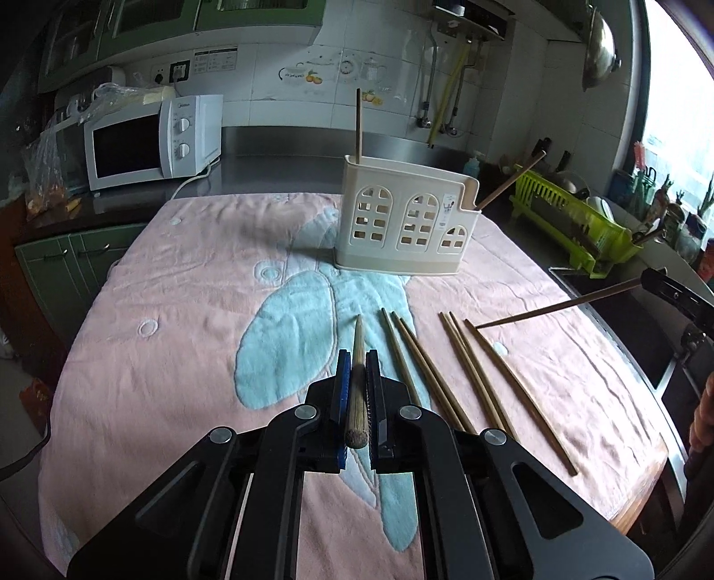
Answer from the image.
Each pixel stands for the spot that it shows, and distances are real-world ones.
what is distance between pixel x=393, y=123 and pixel x=185, y=117 Answer: about 32.2 inches
what is distance of pixel x=393, y=123 to the camera Answer: about 39.8 inches
Seen from the camera, which is farther off, pixel x=185, y=117 or pixel x=290, y=136? Answer: pixel x=290, y=136
I need to know which of pixel x=222, y=102 and pixel x=256, y=237 is farther from the camera. Answer: pixel x=222, y=102
How distant is pixel x=492, y=69 from pixel x=222, y=102? Answer: about 44.5 inches
From where this photo was taken, how far away is pixel x=492, y=69? Answer: about 32.5 inches
For this image, determine the depth of pixel x=308, y=219. Answer: about 18.8 inches
